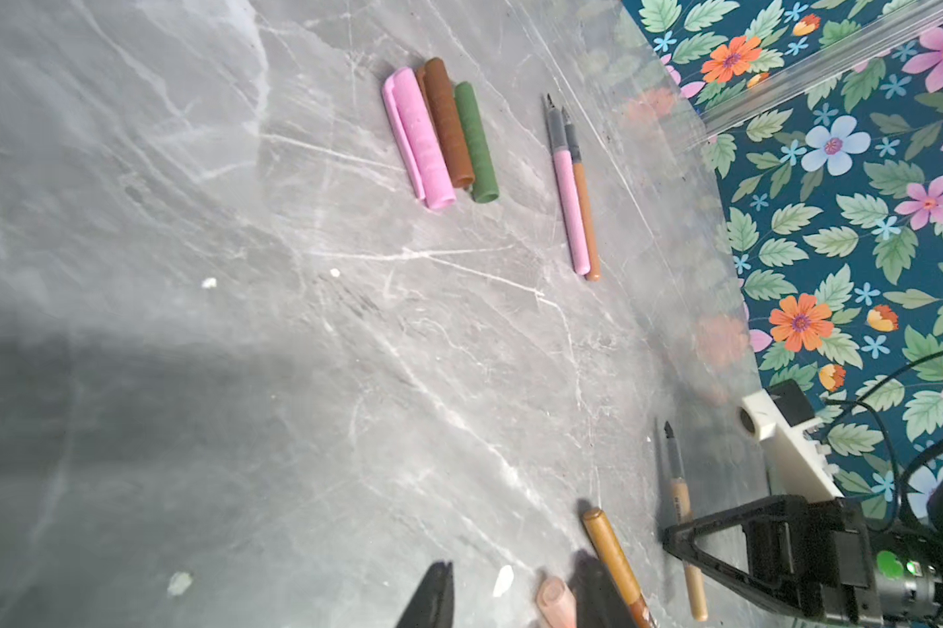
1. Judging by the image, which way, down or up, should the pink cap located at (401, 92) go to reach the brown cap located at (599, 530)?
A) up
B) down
B
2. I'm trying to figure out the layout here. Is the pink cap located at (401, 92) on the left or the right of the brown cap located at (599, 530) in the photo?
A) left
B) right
A
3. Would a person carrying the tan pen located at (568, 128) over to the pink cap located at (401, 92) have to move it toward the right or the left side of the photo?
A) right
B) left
B
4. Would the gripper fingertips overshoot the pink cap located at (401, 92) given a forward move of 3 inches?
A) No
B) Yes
A
